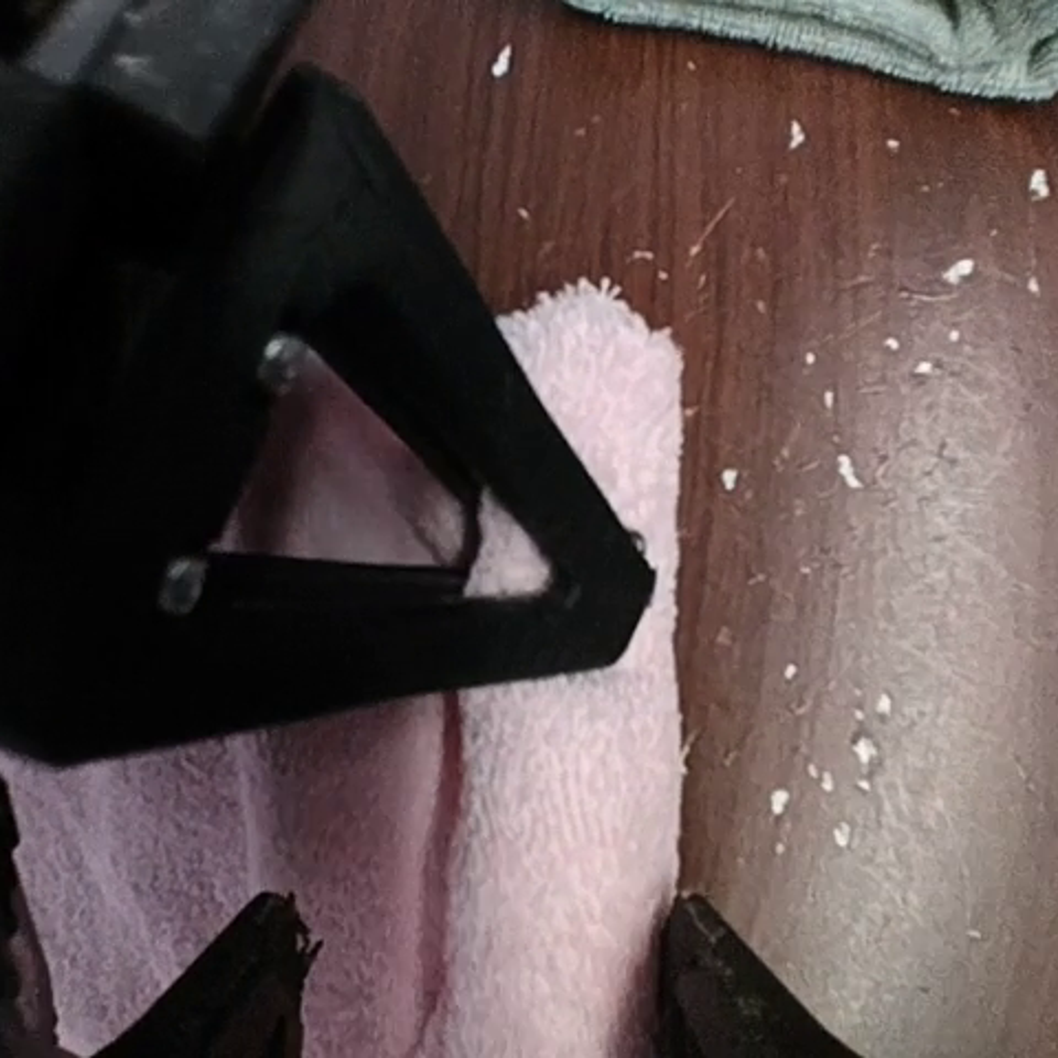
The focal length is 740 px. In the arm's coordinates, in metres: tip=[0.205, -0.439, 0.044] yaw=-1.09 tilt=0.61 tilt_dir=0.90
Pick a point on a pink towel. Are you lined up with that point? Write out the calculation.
Pink towel: pixel (472, 847)
Going straight down, the gripper lands at: (486, 922)
Error right in the picture ≈ -0.003 m
Error up in the picture ≈ 0.011 m
Picture right, in the arm's axes = (cos(yaw), sin(yaw)) = (cos(-1.09), sin(-1.09)) = (0.462, -0.887)
Picture up, in the arm's axes = (-sin(yaw), cos(yaw)) = (0.887, 0.462)
Move = error right * picture right + error up * picture up = -0.003 * (0.462, -0.887) + 0.011 * (0.887, 0.462) = (0.008, 0.008) m
Goal = tip + move = (0.205, -0.439) + (0.008, 0.008) = (0.213, -0.431) m
Length of the move = sqrt(0.008^2 + 0.008^2) = 0.011 m
Lined up (within 0.02 m)? 0.011 < 0.02, so yes
